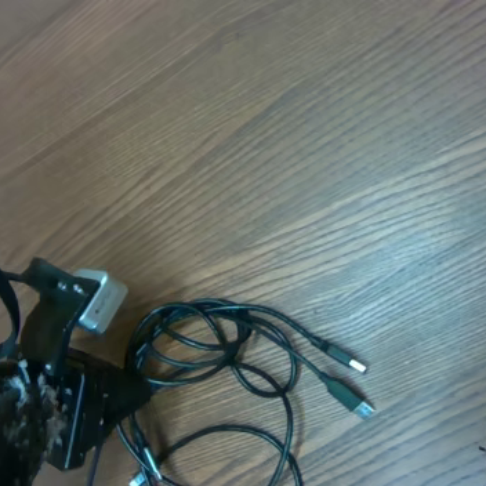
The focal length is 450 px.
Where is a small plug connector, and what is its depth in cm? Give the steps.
Location: (345, 395)
Endpoints: (324, 379), (370, 415)
Span in the image = √((370 − 324)² + (415 − 379)²) = 58 px
Actual span ≈ 4.4 cm
Distance = focal length × actual span ÷ span in the image = 450 × 4.4 ÷ 58 = 34.1 cm
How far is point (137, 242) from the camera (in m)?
0.44
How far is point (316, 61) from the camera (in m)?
0.41
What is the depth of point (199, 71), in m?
0.45
